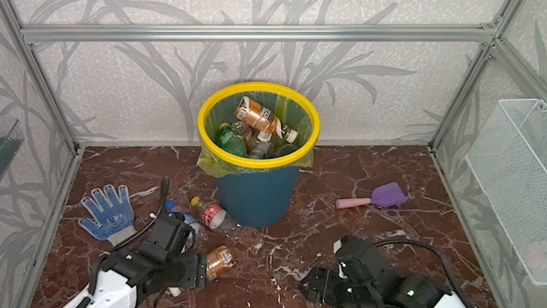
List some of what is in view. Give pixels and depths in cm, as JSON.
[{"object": "purple pink toy scoop", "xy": [386, 196], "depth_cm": 110.3}]
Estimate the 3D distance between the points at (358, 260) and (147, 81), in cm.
79.0
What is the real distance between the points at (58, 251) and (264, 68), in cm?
74.2
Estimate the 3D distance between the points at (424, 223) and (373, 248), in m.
0.526
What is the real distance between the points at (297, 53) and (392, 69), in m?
0.280
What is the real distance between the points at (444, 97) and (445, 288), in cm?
79.1
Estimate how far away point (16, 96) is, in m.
0.991
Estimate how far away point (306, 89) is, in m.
1.138
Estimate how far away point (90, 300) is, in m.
0.511
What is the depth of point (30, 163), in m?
1.059
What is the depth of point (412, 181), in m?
1.152
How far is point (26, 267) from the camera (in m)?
1.019
